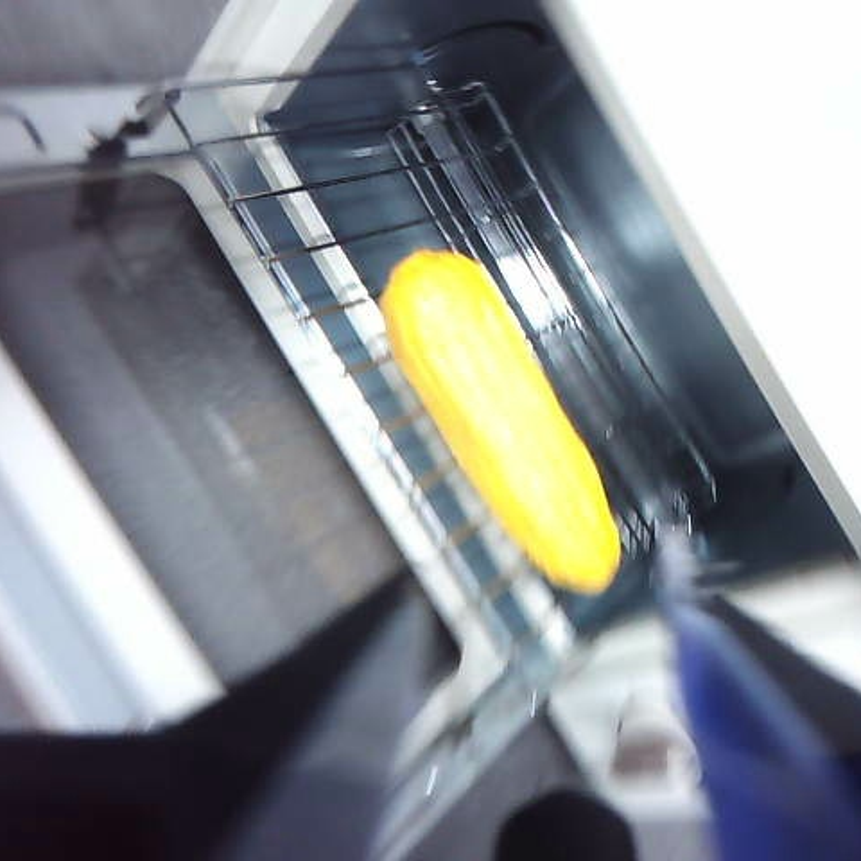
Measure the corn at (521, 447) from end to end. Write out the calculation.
True size ~ 13.7 cm
Edges: (407, 259), (605, 585)
Size in pixels = sqrt((605 - 407)**2 + (585 - 259)**2) = 381 px
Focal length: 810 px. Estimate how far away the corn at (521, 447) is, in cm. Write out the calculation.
Depth = focal length * true size / size in pixels = 810 * 13.7 / 381 = 29.1 cm
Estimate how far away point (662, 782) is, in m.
0.335
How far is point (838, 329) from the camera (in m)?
0.241
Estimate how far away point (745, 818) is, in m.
0.097
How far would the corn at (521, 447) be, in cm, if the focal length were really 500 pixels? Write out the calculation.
Depth = focal length * true size / size in pixels = 500 * 13.7 / 381 = 18.0 cm
